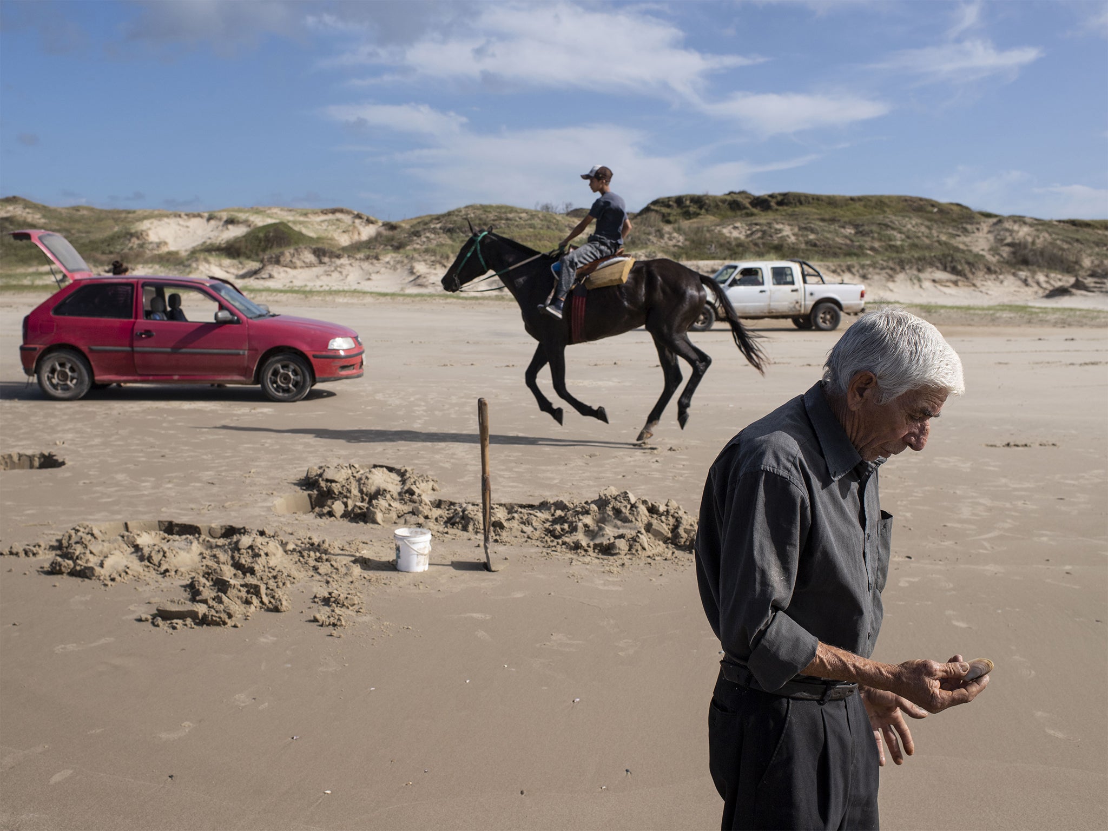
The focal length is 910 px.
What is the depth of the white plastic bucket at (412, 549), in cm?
588.3
